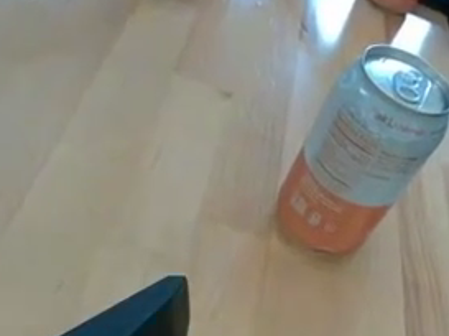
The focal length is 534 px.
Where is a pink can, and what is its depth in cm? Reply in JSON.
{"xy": [362, 150], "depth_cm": 27.4}
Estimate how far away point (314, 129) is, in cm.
30.1
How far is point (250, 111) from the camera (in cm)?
40.7
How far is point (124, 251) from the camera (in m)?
0.292
